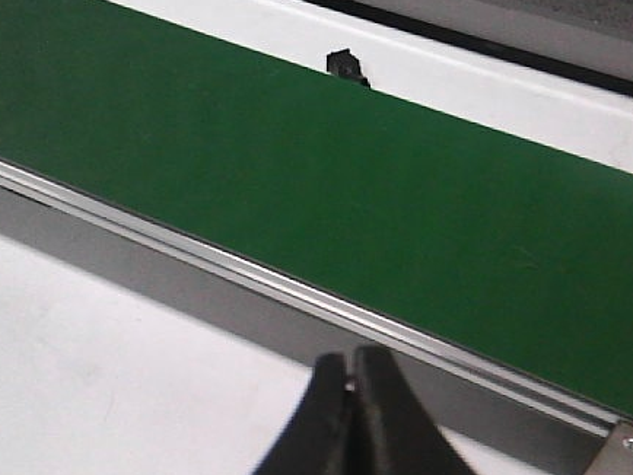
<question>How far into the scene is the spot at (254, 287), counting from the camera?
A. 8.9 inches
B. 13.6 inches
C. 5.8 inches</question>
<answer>B</answer>
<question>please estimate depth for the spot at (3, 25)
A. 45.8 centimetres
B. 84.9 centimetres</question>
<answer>A</answer>
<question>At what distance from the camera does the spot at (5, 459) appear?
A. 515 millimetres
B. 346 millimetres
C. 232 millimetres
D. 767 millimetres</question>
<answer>B</answer>
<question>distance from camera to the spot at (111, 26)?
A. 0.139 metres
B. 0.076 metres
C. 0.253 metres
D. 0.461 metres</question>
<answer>D</answer>
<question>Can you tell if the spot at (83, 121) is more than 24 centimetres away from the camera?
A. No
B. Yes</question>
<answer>B</answer>
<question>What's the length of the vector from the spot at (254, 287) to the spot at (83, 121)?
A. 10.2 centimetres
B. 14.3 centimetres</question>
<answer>B</answer>
